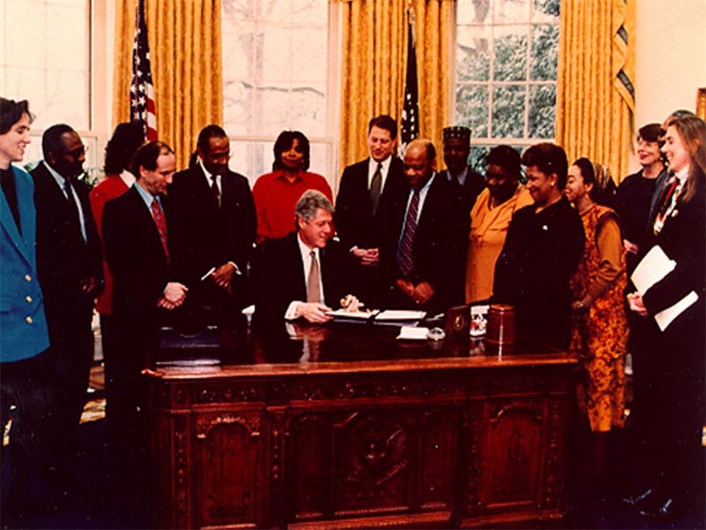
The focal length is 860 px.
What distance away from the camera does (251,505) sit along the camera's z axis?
3320 mm

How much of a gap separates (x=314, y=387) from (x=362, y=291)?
1.86 metres

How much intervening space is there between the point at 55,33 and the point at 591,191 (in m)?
4.45

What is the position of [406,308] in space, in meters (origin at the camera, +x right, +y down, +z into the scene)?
(0.30, 0.25, 4.88)

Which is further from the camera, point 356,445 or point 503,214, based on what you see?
point 503,214

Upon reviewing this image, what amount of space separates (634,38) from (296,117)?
296cm

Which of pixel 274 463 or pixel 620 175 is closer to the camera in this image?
pixel 274 463

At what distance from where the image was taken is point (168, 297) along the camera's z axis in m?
4.31

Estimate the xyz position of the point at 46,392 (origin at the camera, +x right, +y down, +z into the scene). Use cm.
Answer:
(-129, 54, 362)

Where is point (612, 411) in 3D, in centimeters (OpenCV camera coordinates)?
(131, 74, 434)

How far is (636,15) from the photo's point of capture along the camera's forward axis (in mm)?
7270

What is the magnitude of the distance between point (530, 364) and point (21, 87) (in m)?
4.90

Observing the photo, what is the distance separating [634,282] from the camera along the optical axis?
396cm

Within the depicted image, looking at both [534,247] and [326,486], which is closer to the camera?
[326,486]

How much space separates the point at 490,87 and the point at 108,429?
4.75m

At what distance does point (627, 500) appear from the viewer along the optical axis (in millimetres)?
4070

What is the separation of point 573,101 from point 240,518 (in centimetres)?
520

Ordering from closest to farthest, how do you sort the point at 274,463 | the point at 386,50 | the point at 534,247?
the point at 274,463, the point at 534,247, the point at 386,50

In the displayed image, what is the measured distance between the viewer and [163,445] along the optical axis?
321cm

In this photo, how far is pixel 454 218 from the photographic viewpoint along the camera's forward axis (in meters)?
4.91

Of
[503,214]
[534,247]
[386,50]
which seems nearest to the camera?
[534,247]

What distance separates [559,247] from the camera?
13.1ft

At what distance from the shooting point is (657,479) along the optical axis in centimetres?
402
